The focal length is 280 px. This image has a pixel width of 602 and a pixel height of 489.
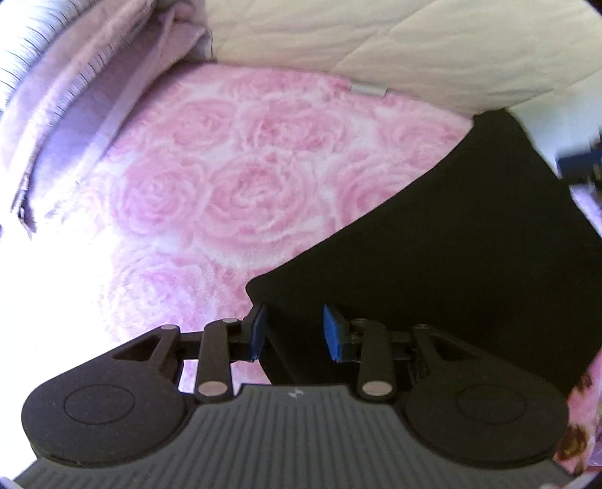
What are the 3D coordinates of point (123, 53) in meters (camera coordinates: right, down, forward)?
(-0.251, -0.274, 0.278)

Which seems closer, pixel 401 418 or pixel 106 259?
pixel 401 418

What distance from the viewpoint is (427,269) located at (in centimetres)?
15.7

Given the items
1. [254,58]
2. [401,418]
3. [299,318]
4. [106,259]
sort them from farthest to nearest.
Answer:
[254,58], [106,259], [299,318], [401,418]

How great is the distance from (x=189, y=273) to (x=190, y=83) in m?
0.316

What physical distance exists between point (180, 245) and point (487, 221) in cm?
25.4

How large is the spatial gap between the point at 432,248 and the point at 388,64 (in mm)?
248

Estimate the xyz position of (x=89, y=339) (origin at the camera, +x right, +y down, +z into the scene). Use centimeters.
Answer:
(-20.1, 9.3, 20.6)

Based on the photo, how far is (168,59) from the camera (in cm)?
34.6

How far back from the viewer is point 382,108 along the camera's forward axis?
0.957 feet

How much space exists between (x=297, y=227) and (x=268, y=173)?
0.224ft

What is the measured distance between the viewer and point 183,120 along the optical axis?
1.061 ft

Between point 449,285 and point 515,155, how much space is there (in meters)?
0.158

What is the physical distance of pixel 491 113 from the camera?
0.230m

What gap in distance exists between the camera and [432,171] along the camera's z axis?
189 millimetres

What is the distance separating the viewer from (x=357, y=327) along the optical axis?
10.2 centimetres

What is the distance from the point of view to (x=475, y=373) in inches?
2.26

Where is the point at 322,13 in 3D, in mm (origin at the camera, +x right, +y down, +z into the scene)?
(31, -282, 260)

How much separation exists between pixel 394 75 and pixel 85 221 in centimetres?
41.7

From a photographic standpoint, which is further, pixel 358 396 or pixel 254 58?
pixel 254 58

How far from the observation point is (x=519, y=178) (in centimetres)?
18.3

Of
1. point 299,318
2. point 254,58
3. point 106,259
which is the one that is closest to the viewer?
point 299,318

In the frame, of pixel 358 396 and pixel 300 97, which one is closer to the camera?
pixel 358 396
